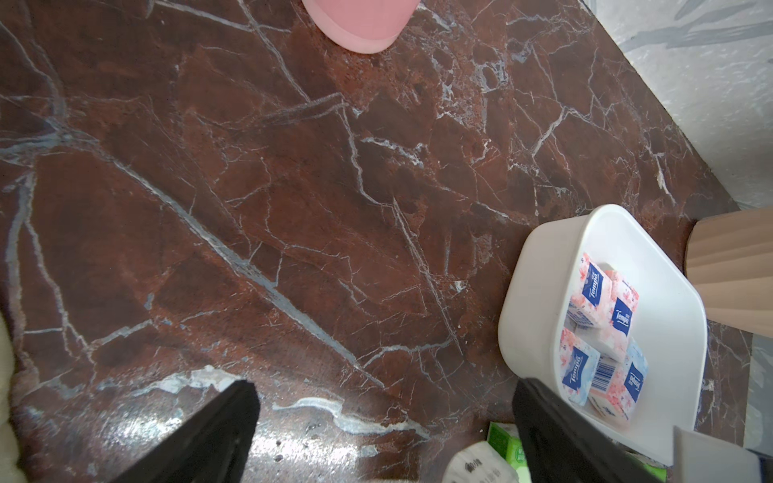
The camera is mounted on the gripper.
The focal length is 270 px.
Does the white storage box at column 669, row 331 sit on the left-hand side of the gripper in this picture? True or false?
False.
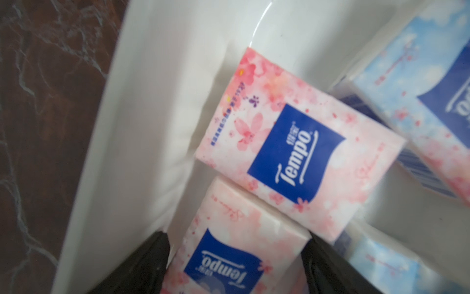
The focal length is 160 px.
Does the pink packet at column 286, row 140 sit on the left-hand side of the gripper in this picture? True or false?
False.
